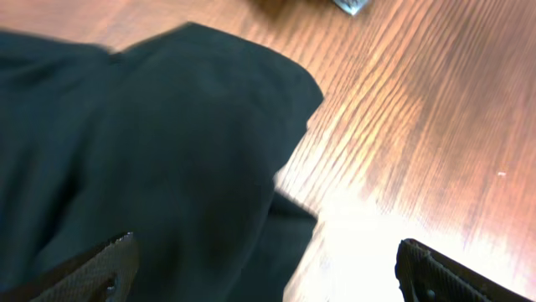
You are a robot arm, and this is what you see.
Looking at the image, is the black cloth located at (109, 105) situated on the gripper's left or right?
left
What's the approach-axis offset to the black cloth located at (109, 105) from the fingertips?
Close to 14.0 cm.
